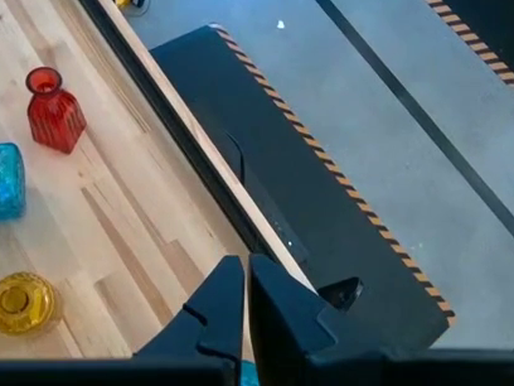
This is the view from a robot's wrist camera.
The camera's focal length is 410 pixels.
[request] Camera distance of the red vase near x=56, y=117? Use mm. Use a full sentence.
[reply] From the viewpoint of this photo, the red vase near x=56, y=117 is 464 millimeters away.
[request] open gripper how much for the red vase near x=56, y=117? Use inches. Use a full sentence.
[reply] The red vase near x=56, y=117 is roughly 2.3 inches across.
